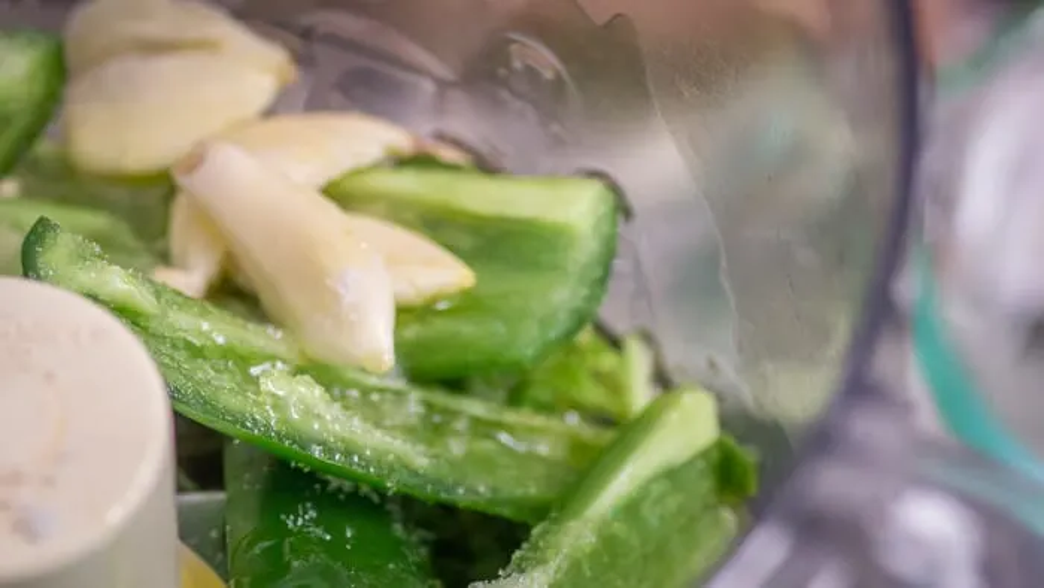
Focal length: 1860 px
Q1. Along the viewing direction, how far away is the green pepper skin seen at (327, 397)?
A1. 0.191 metres.

